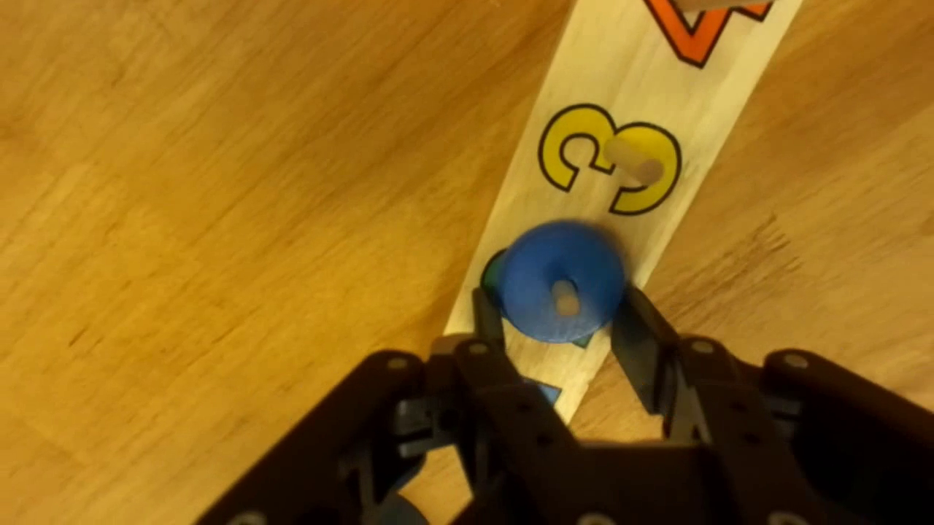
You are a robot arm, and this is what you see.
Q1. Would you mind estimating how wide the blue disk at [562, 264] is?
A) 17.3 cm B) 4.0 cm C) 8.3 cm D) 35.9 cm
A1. B

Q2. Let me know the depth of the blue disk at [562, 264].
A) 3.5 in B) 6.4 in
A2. B

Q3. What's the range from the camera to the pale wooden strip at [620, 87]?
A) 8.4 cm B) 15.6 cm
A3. B

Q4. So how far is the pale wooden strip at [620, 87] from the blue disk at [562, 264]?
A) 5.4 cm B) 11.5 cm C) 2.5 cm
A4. A

